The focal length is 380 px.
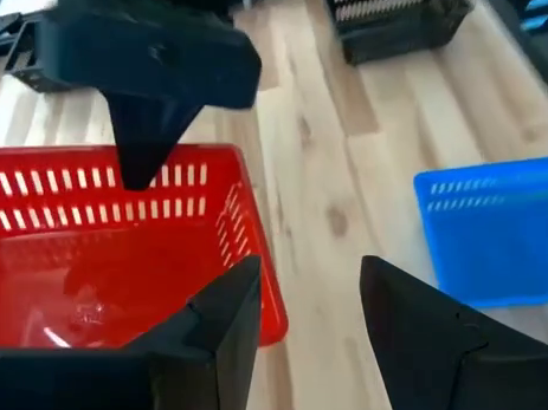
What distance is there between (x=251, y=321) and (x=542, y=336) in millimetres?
312

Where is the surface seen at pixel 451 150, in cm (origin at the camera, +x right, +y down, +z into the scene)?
(18.5, -5.7, 39.3)

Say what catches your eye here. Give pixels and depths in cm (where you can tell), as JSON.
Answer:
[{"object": "blue basket", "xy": [542, 228], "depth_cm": 33.1}, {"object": "dark block", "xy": [144, 63], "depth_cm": 14.6}, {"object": "red basket", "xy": [79, 258]}]

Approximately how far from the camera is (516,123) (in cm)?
39.7

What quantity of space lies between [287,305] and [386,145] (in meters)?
0.201

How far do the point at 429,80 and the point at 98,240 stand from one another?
0.397 m

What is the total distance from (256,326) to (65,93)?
575 mm

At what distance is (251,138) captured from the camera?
450mm

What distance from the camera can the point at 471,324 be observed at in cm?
6.6

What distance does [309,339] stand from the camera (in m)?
0.326

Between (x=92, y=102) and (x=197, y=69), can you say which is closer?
(x=197, y=69)

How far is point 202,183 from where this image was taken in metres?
0.226

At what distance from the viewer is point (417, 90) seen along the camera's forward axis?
444mm

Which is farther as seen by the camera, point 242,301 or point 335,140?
point 335,140

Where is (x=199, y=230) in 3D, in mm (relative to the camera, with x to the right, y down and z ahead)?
(-47, 17, 246)

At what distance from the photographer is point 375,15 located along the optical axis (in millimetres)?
510

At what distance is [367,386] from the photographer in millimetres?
300

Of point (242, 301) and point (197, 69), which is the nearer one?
point (242, 301)
